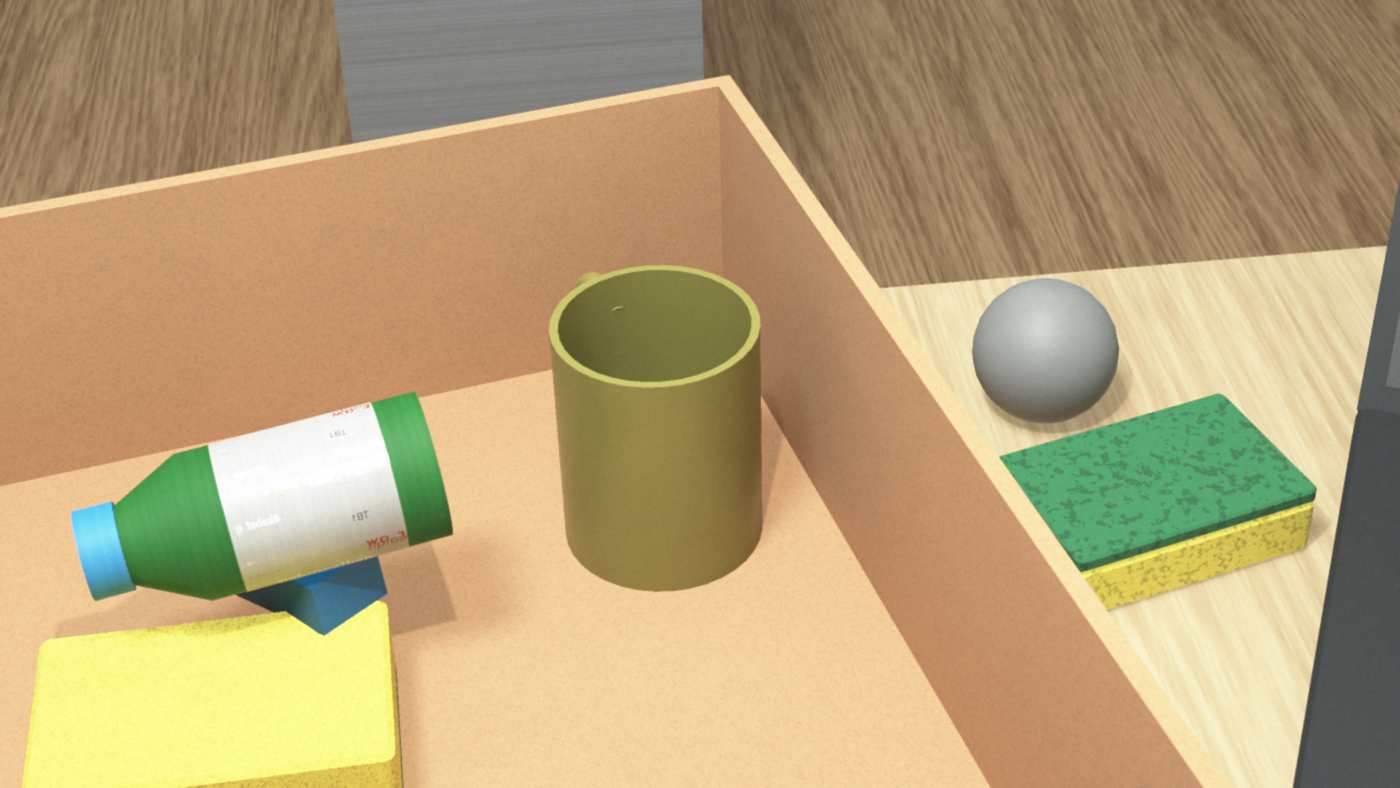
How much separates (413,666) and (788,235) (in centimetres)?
20.4

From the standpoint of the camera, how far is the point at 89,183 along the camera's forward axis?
7.459ft

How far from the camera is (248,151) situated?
2317 millimetres

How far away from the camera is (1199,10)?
2516 millimetres

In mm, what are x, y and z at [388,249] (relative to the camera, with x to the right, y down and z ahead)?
(-119, -55, 841)

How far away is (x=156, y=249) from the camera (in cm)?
80.9

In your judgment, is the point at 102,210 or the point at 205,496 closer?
the point at 205,496

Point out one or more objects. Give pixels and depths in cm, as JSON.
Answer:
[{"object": "mug", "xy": [659, 443], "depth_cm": 74.8}, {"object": "ball", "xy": [1045, 350], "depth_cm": 82.9}]

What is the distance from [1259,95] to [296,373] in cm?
170.7

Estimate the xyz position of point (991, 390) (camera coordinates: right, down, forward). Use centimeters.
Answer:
(11.3, -0.1, 84.9)

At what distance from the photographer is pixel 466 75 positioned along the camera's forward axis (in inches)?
71.01

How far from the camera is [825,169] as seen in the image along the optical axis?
7.410 feet

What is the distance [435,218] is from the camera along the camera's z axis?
0.840 meters

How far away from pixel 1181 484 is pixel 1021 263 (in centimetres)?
133.9

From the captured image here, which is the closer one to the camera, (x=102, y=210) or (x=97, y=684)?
(x=97, y=684)

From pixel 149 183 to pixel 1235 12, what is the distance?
6.326 ft

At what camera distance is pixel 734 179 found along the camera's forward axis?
85.2 cm
